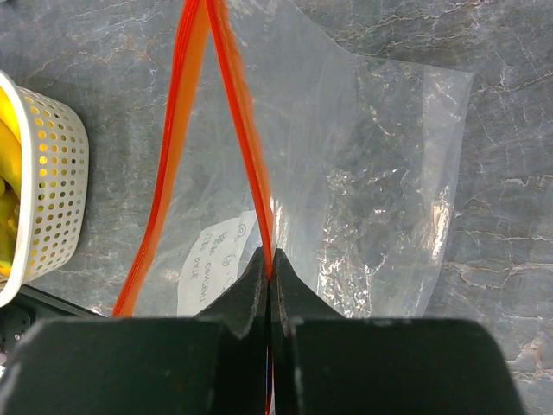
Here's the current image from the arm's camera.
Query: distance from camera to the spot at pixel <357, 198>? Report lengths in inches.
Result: about 10.9 in
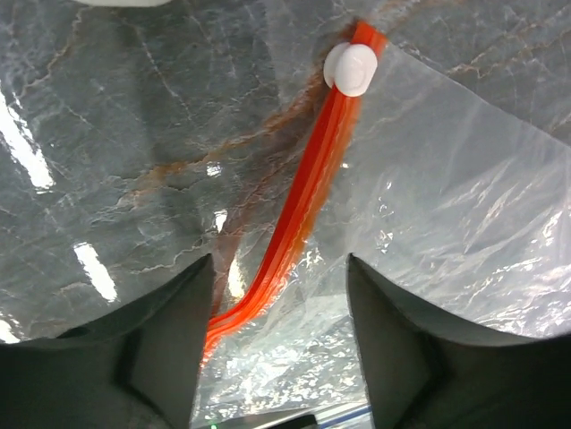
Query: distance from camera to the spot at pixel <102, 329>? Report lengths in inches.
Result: about 3.0 in
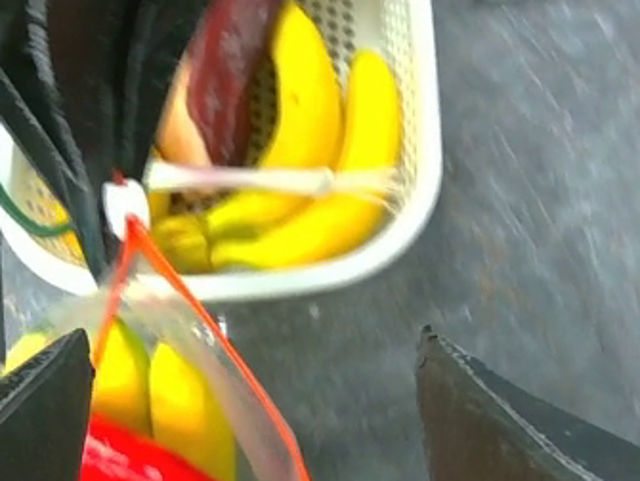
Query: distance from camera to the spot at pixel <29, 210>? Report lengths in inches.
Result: about 15.9 in
